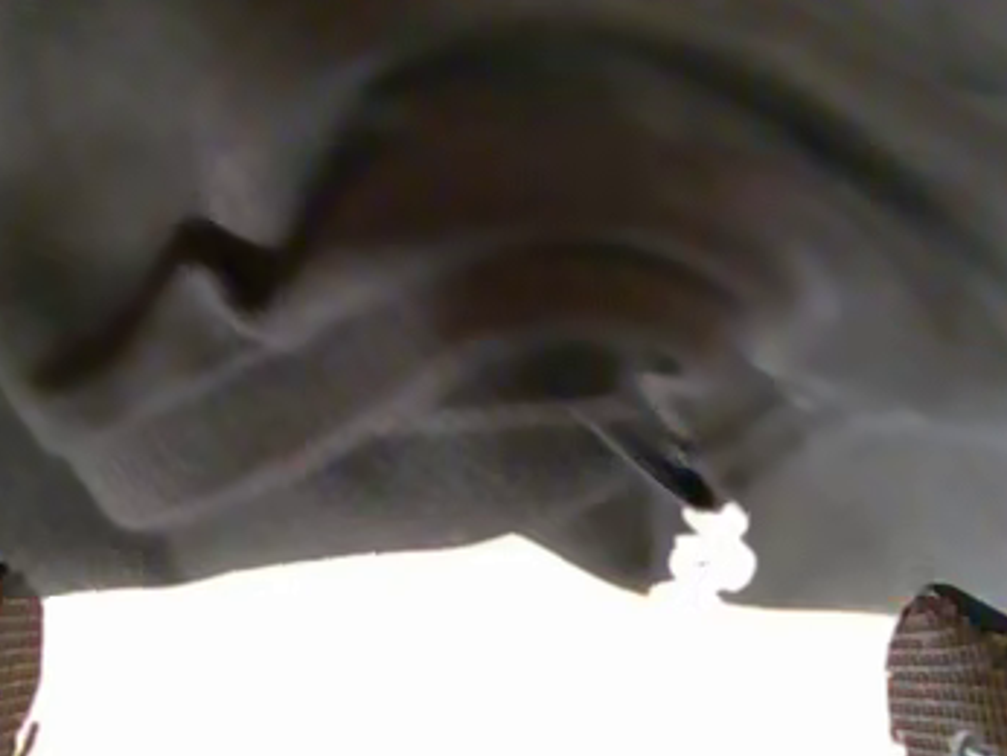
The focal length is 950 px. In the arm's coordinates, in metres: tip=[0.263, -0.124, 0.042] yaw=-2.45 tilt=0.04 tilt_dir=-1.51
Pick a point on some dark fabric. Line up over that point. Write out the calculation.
Dark fabric: pixel (187, 123)
Spot straight below the gripper: (461, 430)
Error right in the image ~ -0.031 m
Error up in the image ~ 0.043 m
Image right, in the arm's axes = (cos(yaw), sin(yaw)) = (cos(-2.45), sin(-2.45)) = (-0.770, -0.638)
Image up, in the arm's axes = (-sin(yaw), cos(yaw)) = (0.638, -0.770)
Move = error right * image right + error up * image up = -0.031 * (-0.770, -0.638) + 0.043 * (0.638, -0.770) = (0.051, -0.013) m
Goal = tip + move = (0.263, -0.124) + (0.051, -0.013) = (0.314, -0.137) m
Distance to move = sqrt(0.051**2 + (-0.013)**2) = 0.053 m
Lined up before the move (within 0.02 m)? 0.053 >= 0.02, so no
